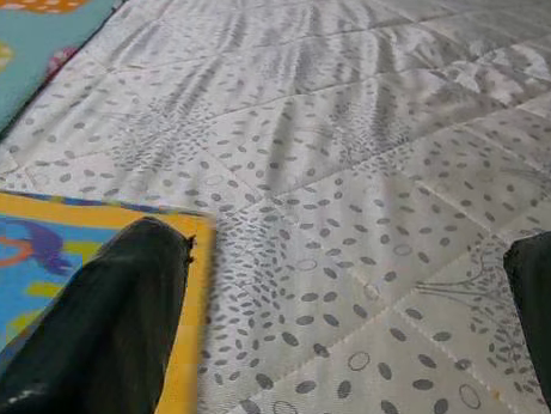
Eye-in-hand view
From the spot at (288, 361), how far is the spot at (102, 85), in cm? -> approx. 26.6cm
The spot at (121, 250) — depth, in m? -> approx. 0.081m
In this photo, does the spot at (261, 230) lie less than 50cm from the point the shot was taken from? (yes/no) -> yes
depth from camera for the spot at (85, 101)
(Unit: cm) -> approx. 35.5cm
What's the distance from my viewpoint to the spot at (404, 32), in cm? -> approx. 55.9cm
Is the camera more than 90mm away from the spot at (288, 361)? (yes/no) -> yes
